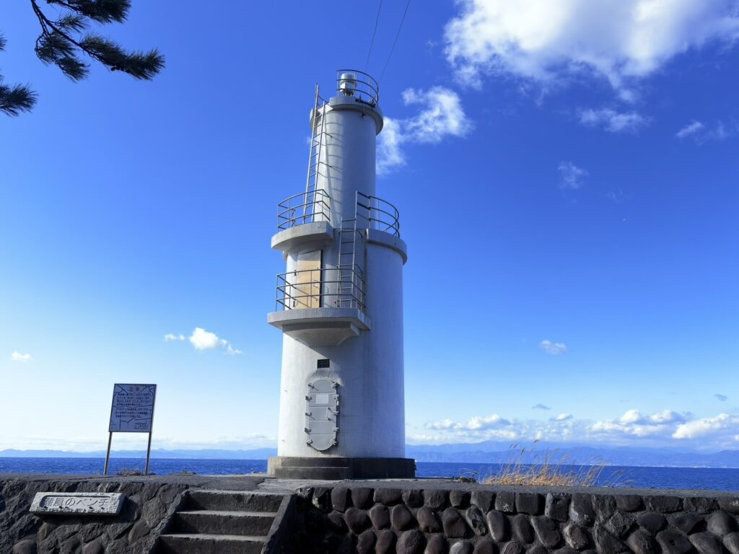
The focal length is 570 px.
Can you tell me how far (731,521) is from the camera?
18.9 ft

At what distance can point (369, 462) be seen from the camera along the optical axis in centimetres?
1172

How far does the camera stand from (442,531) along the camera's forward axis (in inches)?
254

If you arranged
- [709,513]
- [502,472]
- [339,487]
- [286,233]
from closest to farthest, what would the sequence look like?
[709,513] < [339,487] < [502,472] < [286,233]

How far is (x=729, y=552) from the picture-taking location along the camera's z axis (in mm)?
5641

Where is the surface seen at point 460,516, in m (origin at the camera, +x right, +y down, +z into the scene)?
(1.03, 2.70, 6.44)

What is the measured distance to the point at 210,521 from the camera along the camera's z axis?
6.75 m

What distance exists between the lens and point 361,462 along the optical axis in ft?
38.2

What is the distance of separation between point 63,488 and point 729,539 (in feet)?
25.9

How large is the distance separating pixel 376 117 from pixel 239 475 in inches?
370

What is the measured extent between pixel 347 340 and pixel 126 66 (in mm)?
6876

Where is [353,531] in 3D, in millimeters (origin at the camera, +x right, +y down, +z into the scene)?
(-183, 3007, 6742)

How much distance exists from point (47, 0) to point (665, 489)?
9.87 m

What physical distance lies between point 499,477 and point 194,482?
216 inches

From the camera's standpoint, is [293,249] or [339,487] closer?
[339,487]

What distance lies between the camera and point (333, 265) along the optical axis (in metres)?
12.8

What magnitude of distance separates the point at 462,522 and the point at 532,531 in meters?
0.75

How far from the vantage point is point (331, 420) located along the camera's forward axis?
470 inches

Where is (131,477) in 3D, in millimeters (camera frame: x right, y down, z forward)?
(-3640, 3066, 8758)

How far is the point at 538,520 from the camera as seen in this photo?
620cm

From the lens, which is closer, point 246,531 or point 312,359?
point 246,531

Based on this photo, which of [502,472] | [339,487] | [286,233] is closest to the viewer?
[339,487]

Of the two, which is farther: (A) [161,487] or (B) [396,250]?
(B) [396,250]
